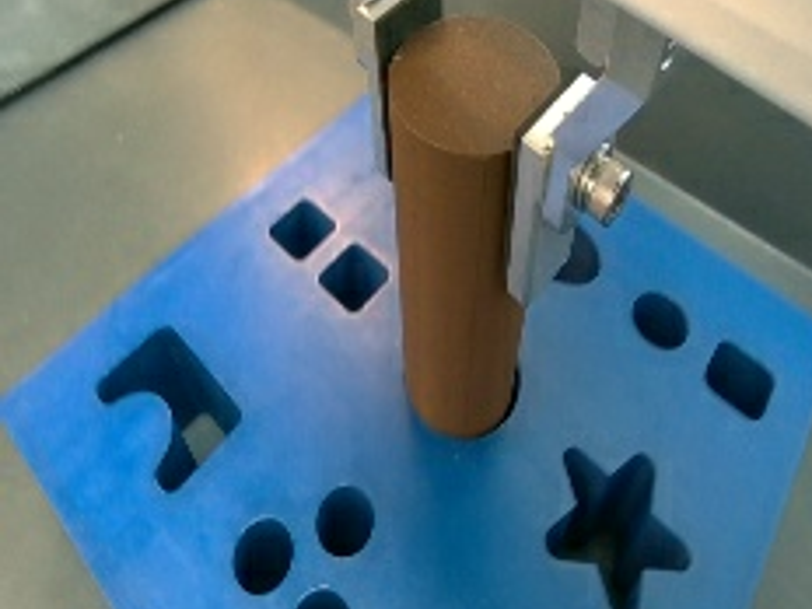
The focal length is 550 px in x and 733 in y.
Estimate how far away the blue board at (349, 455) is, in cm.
18.8
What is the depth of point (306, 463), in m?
0.186
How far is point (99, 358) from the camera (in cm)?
20.5
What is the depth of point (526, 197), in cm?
11.9
